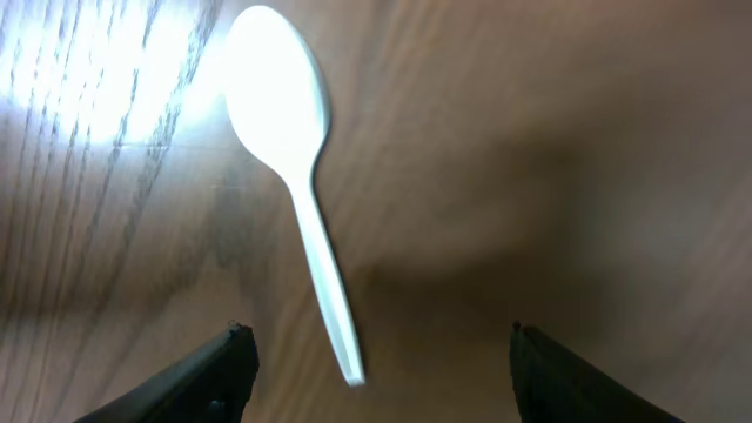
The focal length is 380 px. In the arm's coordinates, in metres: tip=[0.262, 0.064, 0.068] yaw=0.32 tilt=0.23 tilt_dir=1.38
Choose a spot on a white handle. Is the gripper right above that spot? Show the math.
White handle: pixel (324, 272)
Where the gripper would land: (356, 241)
Error right in the image ≈ -0.015 m
Error up in the image ≈ -0.014 m
Image right, in the arm's axes = (cos(yaw), sin(yaw)) = (cos(0.32), sin(0.32)) = (0.949, 0.315)
Image up, in the arm's axes = (-sin(yaw), cos(yaw)) = (-0.315, 0.949)
Move = error right × image right + error up × image up = -0.015 × (0.949, 0.315) + (-0.014) × (-0.315, 0.949) = (-0.010, -0.018) m
Target = tip + move = (0.262, 0.064) + (-0.010, -0.018) = (0.252, 0.046) m
Length of the move = √((-0.010)² + (-0.018)²) = 0.021 m
Lined up (within 0.02 m)? 0.021 ≥ 0.02, so no
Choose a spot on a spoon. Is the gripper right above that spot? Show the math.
Spoon: pixel (275, 95)
Where the gripper would land: (356, 241)
Error right in the image ≈ -0.033 m
Error up in the image ≈ 0.064 m
Image right, in the arm's axes = (cos(yaw), sin(yaw)) = (cos(0.32), sin(0.32)) = (0.949, 0.315)
Image up, in the arm's axes = (-sin(yaw), cos(yaw)) = (-0.315, 0.949)
Move = error right × image right + error up × image up = -0.033 × (0.949, 0.315) + 0.064 × (-0.315, 0.949) = (-0.051, 0.050) m
Target = tip + move = (0.262, 0.064) + (-0.051, 0.050) = (0.211, 0.114) m
Length of the move = √((-0.051)² + 0.050²) = 0.071 m
Lined up (within 0.02 m)? 0.071 ≥ 0.02, so no
